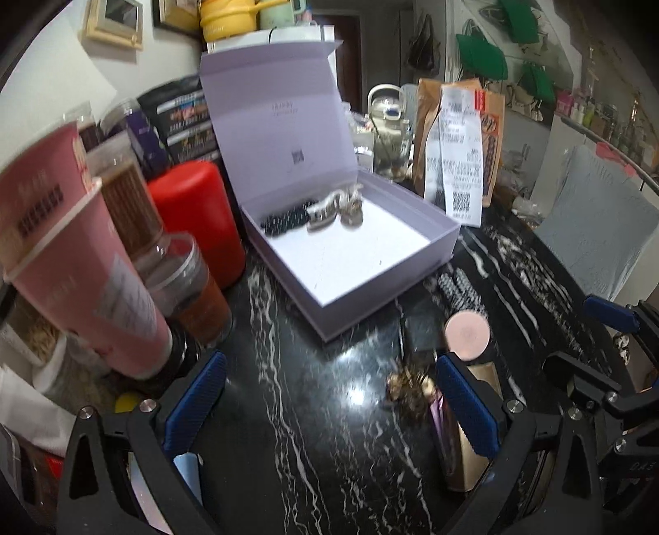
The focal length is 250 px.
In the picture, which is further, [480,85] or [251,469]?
[480,85]

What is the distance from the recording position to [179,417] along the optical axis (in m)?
0.063

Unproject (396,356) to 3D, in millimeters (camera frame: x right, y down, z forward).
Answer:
(70, 80, 246)

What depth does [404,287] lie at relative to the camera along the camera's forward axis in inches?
11.64

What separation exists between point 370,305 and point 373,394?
0.317 ft

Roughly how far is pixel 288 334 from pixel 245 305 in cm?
7.1

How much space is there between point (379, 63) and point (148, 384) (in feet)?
12.558

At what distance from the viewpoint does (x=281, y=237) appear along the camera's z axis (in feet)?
1.242

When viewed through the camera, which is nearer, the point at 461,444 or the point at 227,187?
the point at 461,444

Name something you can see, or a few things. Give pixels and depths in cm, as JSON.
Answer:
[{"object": "small brownish hair ornament", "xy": [408, 387], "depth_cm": 19.0}]

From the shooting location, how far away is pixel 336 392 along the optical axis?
0.223m

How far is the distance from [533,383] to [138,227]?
0.429m

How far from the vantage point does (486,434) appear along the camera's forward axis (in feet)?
0.193

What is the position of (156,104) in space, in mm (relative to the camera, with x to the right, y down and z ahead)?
(-238, -242, 226)

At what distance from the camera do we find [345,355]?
0.250 meters

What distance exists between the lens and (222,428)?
0.197m

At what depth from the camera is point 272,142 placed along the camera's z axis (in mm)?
337

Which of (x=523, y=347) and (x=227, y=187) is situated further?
(x=227, y=187)
